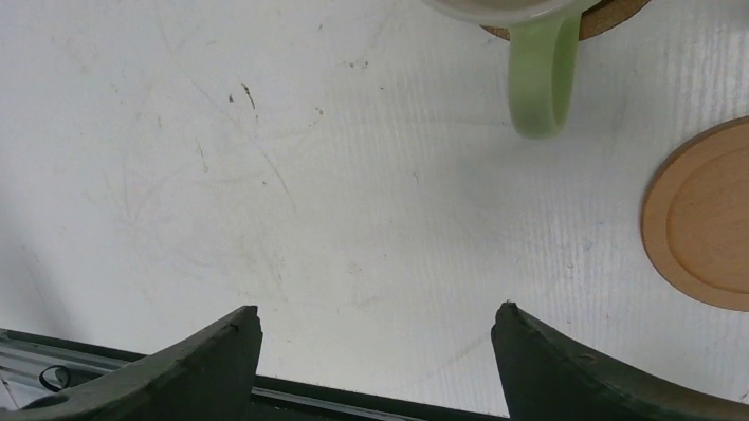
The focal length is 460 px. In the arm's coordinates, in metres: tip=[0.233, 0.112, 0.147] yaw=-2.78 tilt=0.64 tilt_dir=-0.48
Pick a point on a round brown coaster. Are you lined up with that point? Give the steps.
Round brown coaster: pixel (736, 201)
Where the gripper would land, going straight down: (483, 203)
Gap right in the picture ≈ 0.115 m
Gap up in the picture ≈ 0.018 m
Picture right, in the arm's axes = (cos(yaw), sin(yaw)) = (cos(-2.78), sin(-2.78)) = (-0.935, -0.354)
Picture up, in the arm's axes = (-sin(yaw), cos(yaw)) = (0.354, -0.935)
Move = gap right × picture right + gap up × picture up = 0.115 × (-0.935, -0.354) + 0.018 × (0.354, -0.935) = (-0.101, -0.058) m
New position = tip + move = (0.233, 0.112) + (-0.101, -0.058) = (0.132, 0.054) m
Length of the move = √((-0.101)² + (-0.058)²) = 0.116 m
Lined up (within 0.02 m)? 0.116 ≥ 0.02, so no
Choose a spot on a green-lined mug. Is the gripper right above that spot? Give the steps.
Green-lined mug: pixel (540, 21)
Where the gripper would land, going straight down: (483, 203)
Gap right in the picture ≈ 0.035 m
Gap up in the picture ≈ 0.085 m
Picture right, in the arm's axes = (cos(yaw), sin(yaw)) = (cos(-2.78), sin(-2.78)) = (-0.935, -0.354)
Picture up, in the arm's axes = (-sin(yaw), cos(yaw)) = (0.354, -0.935)
Move = gap right × picture right + gap up × picture up = 0.035 × (-0.935, -0.354) + 0.085 × (0.354, -0.935) = (-0.003, -0.092) m
New position = tip + move = (0.233, 0.112) + (-0.003, -0.092) = (0.230, 0.020) m
Length of the move = √((-0.003)² + (-0.092)²) = 0.092 m
Lined up (within 0.02 m)? 0.092 ≥ 0.02, so no
